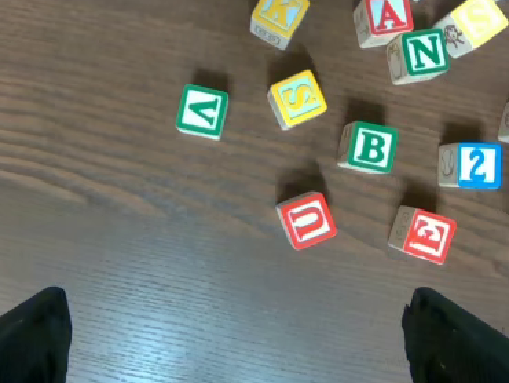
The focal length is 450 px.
Depth-wise, along the approach, the red-lettered cube seen at (303, 211) lies in front of the fingers by 18cm.
The separation between the fingertips and the yellow cube seen at (296, 99) measures 22cm.
I need to move sideways to line up with the red-lettered cube seen at (303, 211), and the move is 5cm to the right.
